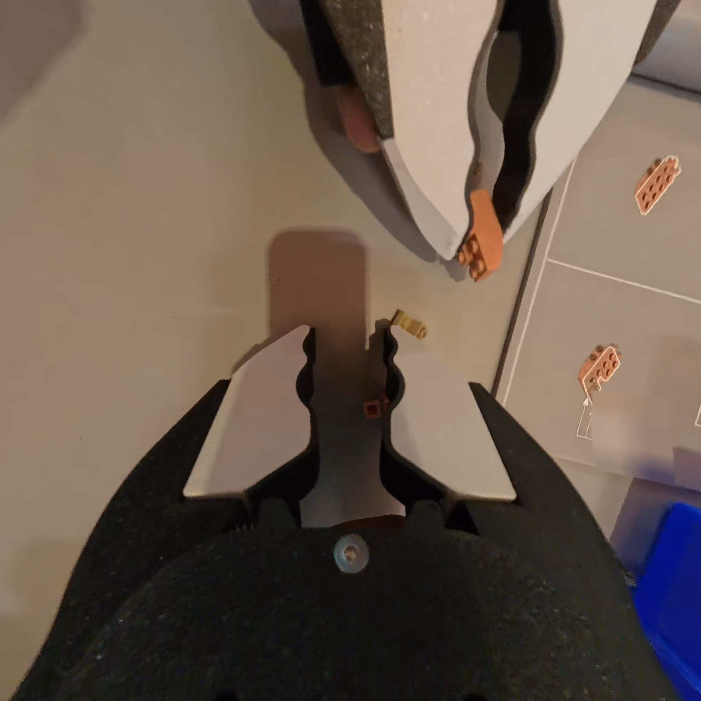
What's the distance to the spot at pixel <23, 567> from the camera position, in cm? Estimated at 14.8 cm.
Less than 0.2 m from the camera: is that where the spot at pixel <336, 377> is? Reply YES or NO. YES
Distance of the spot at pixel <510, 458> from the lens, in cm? The camera is 7.1 cm from the spot at pixel <510, 458>.
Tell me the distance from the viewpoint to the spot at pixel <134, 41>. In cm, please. Its depth is about 13.7 cm.
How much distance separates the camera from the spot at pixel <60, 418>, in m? I'd estimate 0.145 m.
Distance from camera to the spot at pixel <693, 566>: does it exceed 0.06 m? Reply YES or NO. YES
